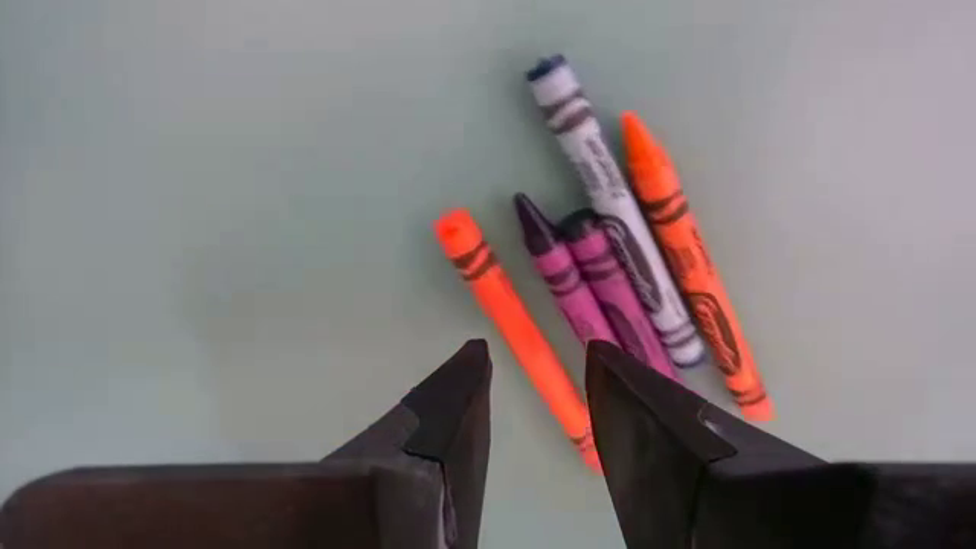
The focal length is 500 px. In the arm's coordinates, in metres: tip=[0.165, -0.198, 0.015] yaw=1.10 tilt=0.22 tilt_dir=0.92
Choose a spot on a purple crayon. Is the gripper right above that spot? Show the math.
Purple crayon: at (587, 241)
Where the gripper would land: (535, 359)
Error right in the image ≈ 0.010 m
Error up in the image ≈ 0.027 m
Image right, in the arm's axes = (cos(yaw), sin(yaw)) = (cos(1.10), sin(1.10)) = (0.454, 0.891)
Image up, in the arm's axes = (-sin(yaw), cos(yaw)) = (-0.891, 0.454)
Move = error right * image right + error up * image up = 0.010 * (0.454, 0.891) + 0.027 * (-0.891, 0.454) = (-0.020, 0.021) m
Target = tip + move = (0.165, -0.198) + (-0.020, 0.021) = (0.145, -0.177) m
Length of the move = sqrt((-0.020)^2 + 0.021^2) = 0.029 m
Lined up (within 0.02 m)? 0.029 >= 0.02, so no
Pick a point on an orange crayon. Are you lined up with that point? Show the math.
Orange crayon: at (659, 192)
Where the gripper would land: (535, 359)
Error right in the image ≈ 0.024 m
Error up in the image ≈ 0.037 m
Image right, in the arm's axes = (cos(yaw), sin(yaw)) = (cos(1.10), sin(1.10)) = (0.454, 0.891)
Image up, in the arm's axes = (-sin(yaw), cos(yaw)) = (-0.891, 0.454)
Move = error right * image right + error up * image up = 0.024 * (0.454, 0.891) + 0.037 * (-0.891, 0.454) = (-0.022, 0.038) m
Target = tip + move = (0.165, -0.198) + (-0.022, 0.038) = (0.143, -0.160) m
Length of the move = sqrt((-0.022)^2 + 0.038^2) = 0.044 m
Lined up (within 0.02 m)? 0.044 >= 0.02, so no
